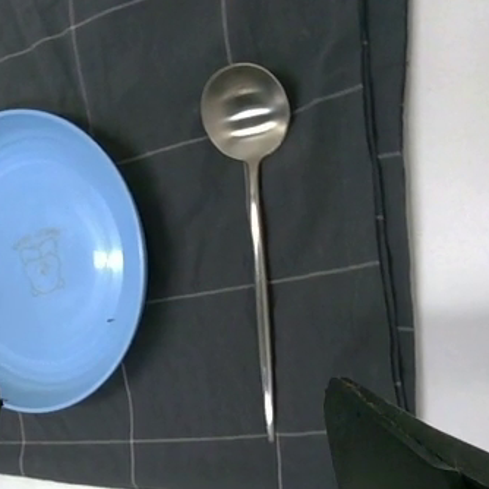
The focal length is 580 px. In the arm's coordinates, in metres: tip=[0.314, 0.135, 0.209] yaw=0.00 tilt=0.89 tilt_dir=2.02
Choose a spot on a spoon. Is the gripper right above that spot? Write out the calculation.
Spoon: pixel (245, 101)
Going straight down, the gripper lands at: (334, 323)
Offset right in the picture ≈ -0.046 m
Offset up in the picture ≈ 0.118 m
Picture right, in the arm's axes = (cos(yaw), sin(yaw)) = (cos(0.00), sin(0.00)) = (1.000, 0.000)
Picture up, in the arm's axes = (-sin(yaw), cos(yaw)) = (0.000, 1.000)
Move = offset right × picture right + offset up × picture up = -0.046 × (1.000, 0.000) + 0.118 × (0.000, 1.000) = (-0.046, 0.118) m
Goal = tip + move = (0.314, 0.135) + (-0.046, 0.118) = (0.268, 0.253) m
Length of the move = √((-0.046)² + 0.118²) = 0.127 m
Lined up (within 0.02 m)? 0.127 ≥ 0.02, so no
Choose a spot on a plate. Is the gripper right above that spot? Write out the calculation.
Plate: pixel (30, 248)
Going straight down, the gripper lands at: (334, 323)
Offset right in the picture ≈ -0.212 m
Offset up in the picture ≈ 0.042 m
Picture right, in the arm's axes = (cos(yaw), sin(yaw)) = (cos(0.00), sin(0.00)) = (1.000, 0.000)
Picture up, in the arm's axes = (-sin(yaw), cos(yaw)) = (0.000, 1.000)
Move = offset right × picture right + offset up × picture up = -0.212 × (1.000, 0.000) + 0.042 × (0.000, 1.000) = (-0.212, 0.042) m
Goal = tip + move = (0.314, 0.135) + (-0.212, 0.042) = (0.102, 0.177) m
Length of the move = √((-0.212)² + 0.042²) = 0.216 m
Lined up (within 0.02 m)? 0.216 ≥ 0.02, so no
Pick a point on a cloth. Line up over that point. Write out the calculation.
Cloth: pixel (114, 50)
Going straight down, the gripper lands at: (334, 323)
Offset right in the picture ≈ -0.137 m
Offset up in the picture ≈ 0.163 m
Picture right, in the arm's axes = (cos(yaw), sin(yaw)) = (cos(0.00), sin(0.00)) = (1.000, 0.000)
Picture up, in the arm's axes = (-sin(yaw), cos(yaw)) = (0.000, 1.000)
Move = offset right × picture right + offset up × picture up = -0.137 × (1.000, 0.000) + 0.163 × (0.000, 1.000) = (-0.137, 0.163) m
Goal = tip + move = (0.314, 0.135) + (-0.137, 0.163) = (0.177, 0.298) m
Length of the move = √((-0.137)² + 0.163²) = 0.213 m
Lined up to begin with (within 0.02 m)? 0.213 ≥ 0.02, so no
